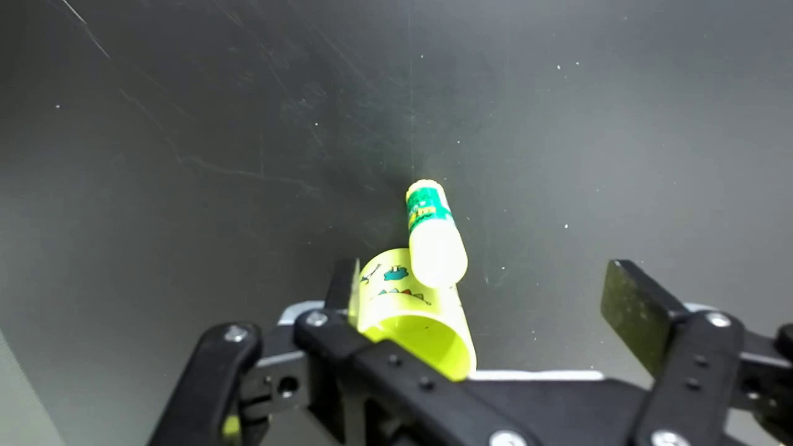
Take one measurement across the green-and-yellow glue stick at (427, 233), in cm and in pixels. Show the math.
True span ≈ 2.9 cm
Opposite edges: (408, 237), (458, 229)
Span in pixels = √((458 - 408)² + (237 - 229)²) = 51 px
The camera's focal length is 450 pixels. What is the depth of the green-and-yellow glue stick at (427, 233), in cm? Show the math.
Distance from the camera = focal length · true span / span in pixels = 450 · 2.9 / 51 = 25.6 cm
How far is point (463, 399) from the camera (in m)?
0.08
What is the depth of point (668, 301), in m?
0.13
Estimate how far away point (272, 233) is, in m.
0.36
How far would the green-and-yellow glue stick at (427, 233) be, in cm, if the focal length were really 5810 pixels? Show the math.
Distance from the camera = focal length · true span / span in pixels = 5810 · 2.9 / 51 = 330.4 cm
